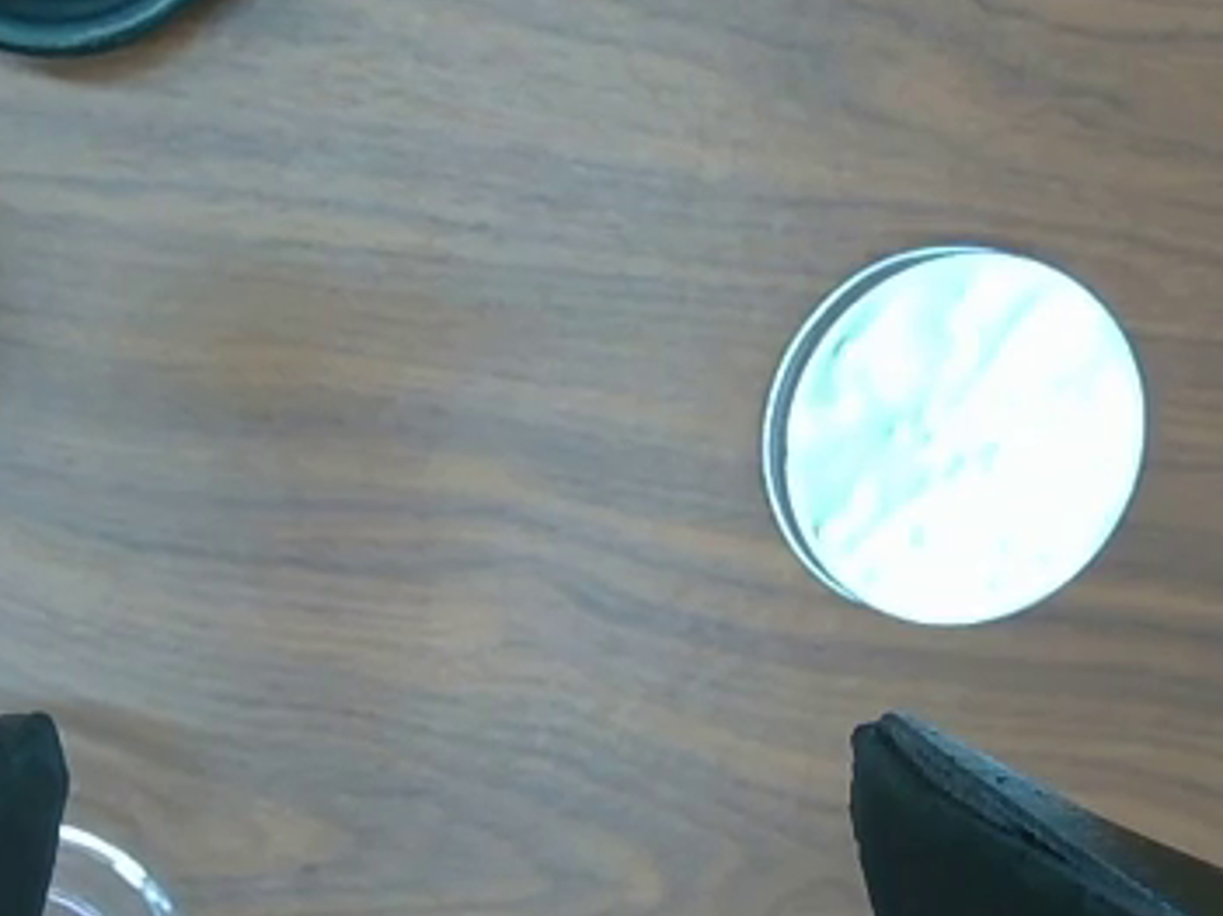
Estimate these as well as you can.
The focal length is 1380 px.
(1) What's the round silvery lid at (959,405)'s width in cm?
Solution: My estimate is 8.8 cm.
